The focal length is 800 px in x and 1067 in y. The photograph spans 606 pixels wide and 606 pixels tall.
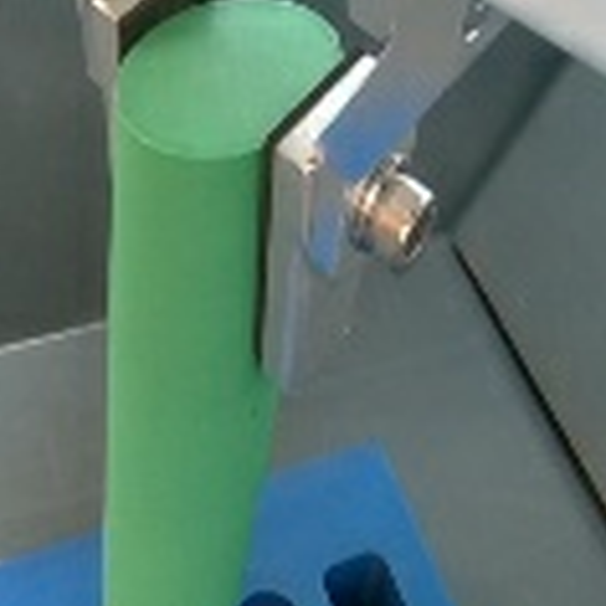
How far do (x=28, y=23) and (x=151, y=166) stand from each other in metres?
0.23

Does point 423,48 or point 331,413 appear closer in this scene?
point 423,48

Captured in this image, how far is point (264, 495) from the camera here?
0.28m

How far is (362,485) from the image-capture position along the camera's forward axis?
283 mm

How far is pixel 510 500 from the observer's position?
13.87 inches

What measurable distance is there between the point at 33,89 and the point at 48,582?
160mm

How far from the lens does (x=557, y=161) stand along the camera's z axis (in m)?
0.41

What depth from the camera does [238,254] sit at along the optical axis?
0.12 metres

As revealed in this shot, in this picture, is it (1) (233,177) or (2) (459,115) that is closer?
(1) (233,177)

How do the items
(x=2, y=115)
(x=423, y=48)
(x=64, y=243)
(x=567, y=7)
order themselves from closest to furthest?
1. (x=567, y=7)
2. (x=423, y=48)
3. (x=2, y=115)
4. (x=64, y=243)

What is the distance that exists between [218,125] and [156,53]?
0.055 feet

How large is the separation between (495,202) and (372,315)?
0.08 m

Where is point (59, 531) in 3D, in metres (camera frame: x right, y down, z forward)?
(-0.099, 0.069, 0.312)

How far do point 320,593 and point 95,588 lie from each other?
2.88 inches

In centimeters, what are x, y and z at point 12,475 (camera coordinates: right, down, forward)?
(-12.3, 5.4, 32.4)

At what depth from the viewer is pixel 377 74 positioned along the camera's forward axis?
0.360 ft

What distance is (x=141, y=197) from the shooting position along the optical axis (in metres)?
0.12

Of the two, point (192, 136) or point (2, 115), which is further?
point (2, 115)

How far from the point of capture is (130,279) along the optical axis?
0.12m

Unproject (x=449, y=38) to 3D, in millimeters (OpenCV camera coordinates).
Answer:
(17, -23, 101)

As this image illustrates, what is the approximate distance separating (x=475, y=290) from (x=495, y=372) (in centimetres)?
4.3

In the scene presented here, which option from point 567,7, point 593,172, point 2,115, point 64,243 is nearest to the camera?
point 567,7

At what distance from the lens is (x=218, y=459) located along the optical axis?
144 mm
